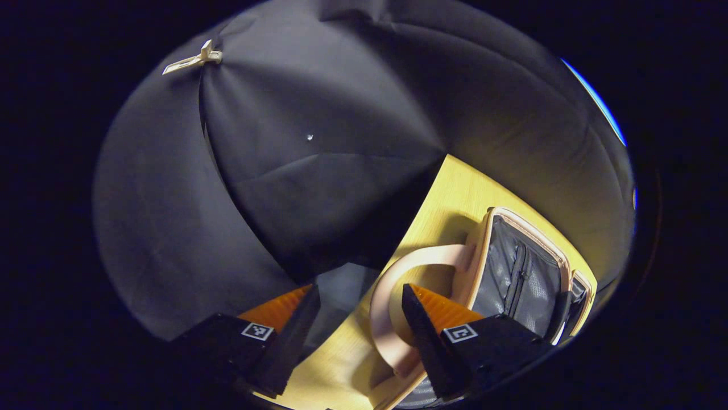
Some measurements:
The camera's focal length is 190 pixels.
Which object lies further away from the lens, the surface at (219, 172) or the surface at (375, 319)? Answer in a sentence.
Answer:
That would be the surface at (219, 172).
Is the surface at (279, 94) nearer to the camera than the surface at (305, 126), or the other way round? Tell me briefly.
Answer:
The surface at (279, 94), I think.
Compute the depth of the surface at (450, 332) in camera coordinates. Roughly is fine. Tell me briefly.
Answer:
Estimated at 65 millimeters.
How far does the camera sit from the surface at (339, 172)? Roughly is fine. Answer in a sentence.
Answer:
The depth is 397 millimeters.
So how far away from us is the surface at (218, 259) in this picture? Roughly is fine. Tell me briefly.
Answer:
About 276 millimeters.
